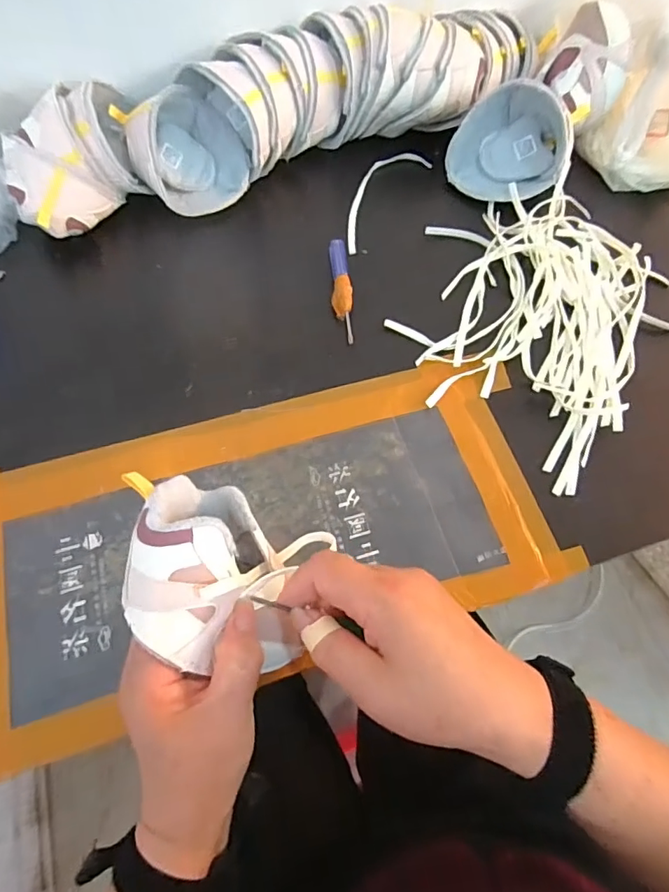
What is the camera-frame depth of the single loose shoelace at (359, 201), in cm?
55.3
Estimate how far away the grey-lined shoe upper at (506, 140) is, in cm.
53.1
